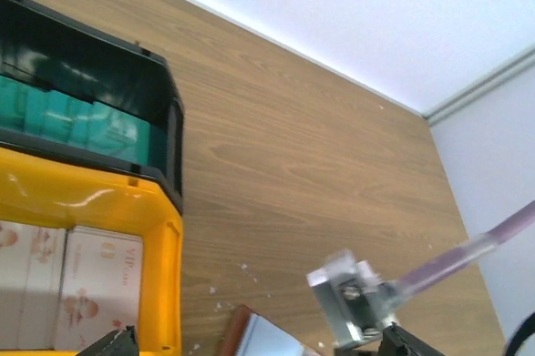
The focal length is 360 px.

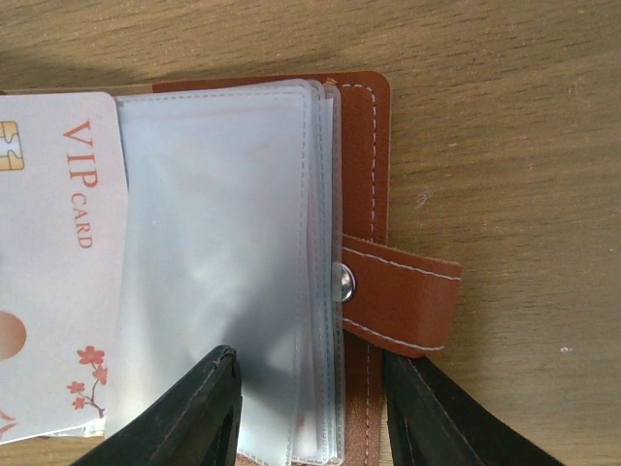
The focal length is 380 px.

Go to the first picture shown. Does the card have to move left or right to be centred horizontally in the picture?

Right.

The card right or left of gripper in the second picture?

Left.

